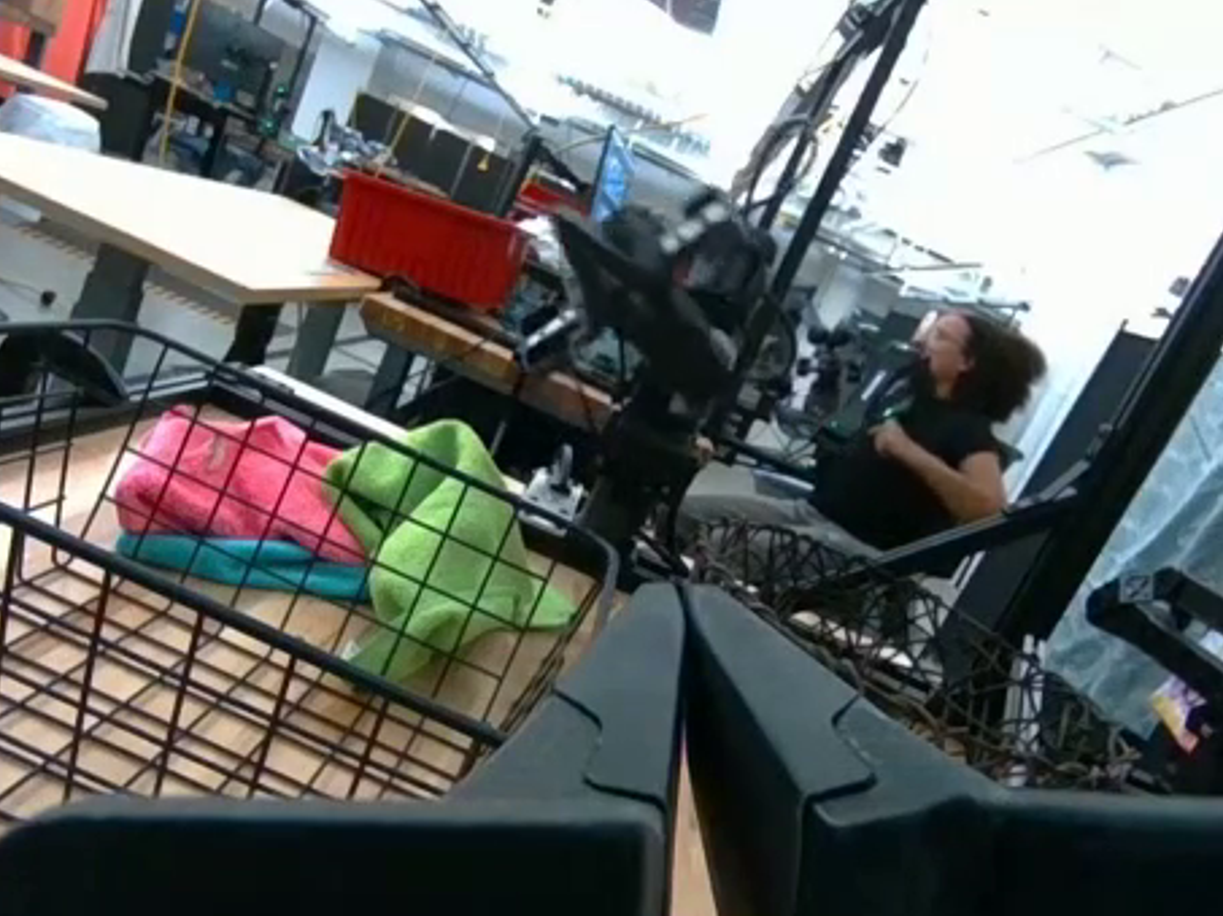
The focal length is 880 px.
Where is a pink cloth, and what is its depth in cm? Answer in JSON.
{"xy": [203, 487], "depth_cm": 52.2}
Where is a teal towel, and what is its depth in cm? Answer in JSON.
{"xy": [274, 566], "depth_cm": 52.8}
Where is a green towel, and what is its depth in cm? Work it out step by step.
Location: (449, 590)
Edge pixels: (402, 452), (465, 644)
Size in the image = √((465 - 402)² + (644 - 452)²) = 202 px
True size ≈ 12.0 cm
Distance from the camera = focal length × true size / size in the image = 880 × 12.0 / 202 = 52.3 cm
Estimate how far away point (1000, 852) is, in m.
0.039
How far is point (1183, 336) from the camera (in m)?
0.720
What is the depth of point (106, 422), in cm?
63.3
